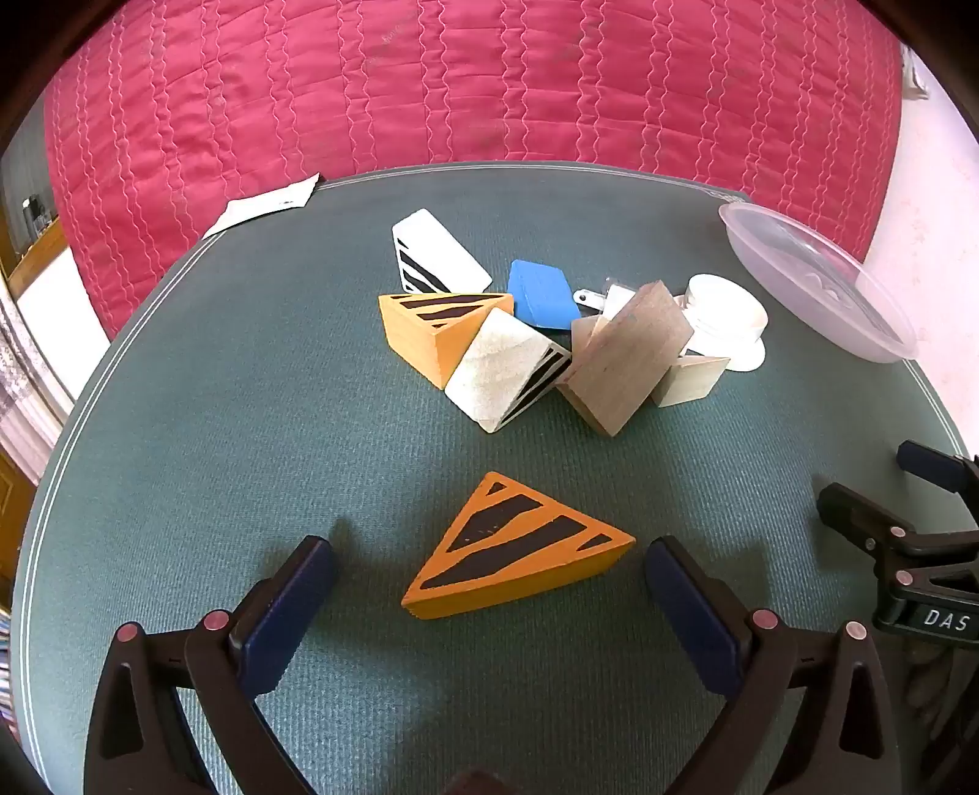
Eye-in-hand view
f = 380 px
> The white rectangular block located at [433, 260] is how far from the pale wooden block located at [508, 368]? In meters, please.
A string stretched from the pale wooden block located at [508, 368] to the white rectangular block located at [433, 260] would measure 0.087 m.
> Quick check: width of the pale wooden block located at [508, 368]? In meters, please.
The pale wooden block located at [508, 368] is approximately 0.034 m in width.
